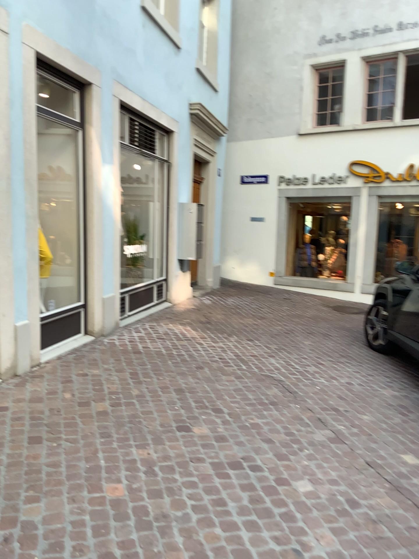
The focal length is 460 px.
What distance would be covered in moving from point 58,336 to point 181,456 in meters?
2.20

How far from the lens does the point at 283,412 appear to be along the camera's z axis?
3.56 meters

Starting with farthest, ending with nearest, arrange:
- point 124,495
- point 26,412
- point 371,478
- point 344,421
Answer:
point 344,421
point 26,412
point 371,478
point 124,495

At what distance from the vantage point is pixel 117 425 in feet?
9.87

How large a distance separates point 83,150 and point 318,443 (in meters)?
3.60

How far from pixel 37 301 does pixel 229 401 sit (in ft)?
5.94

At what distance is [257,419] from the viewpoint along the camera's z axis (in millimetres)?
3375

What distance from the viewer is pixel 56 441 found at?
2754mm

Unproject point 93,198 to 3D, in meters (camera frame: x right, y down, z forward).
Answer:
(-1.22, -0.83, 4.86)

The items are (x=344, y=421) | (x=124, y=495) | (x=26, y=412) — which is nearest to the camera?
(x=124, y=495)

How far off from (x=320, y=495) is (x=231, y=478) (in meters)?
0.49

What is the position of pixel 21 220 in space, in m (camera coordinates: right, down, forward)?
(-1.51, -0.46, 3.70)

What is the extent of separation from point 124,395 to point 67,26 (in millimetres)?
3292

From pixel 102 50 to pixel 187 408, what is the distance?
3.71 meters

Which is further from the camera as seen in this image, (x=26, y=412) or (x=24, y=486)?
(x=26, y=412)

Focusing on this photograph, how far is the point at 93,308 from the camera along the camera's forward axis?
4.95m

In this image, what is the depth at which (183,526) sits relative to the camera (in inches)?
83.0

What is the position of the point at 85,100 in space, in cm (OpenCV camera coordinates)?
(-128, -181, 472)

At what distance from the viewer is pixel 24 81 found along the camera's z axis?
11.8 ft

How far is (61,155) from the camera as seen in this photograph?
4594mm

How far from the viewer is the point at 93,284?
194 inches
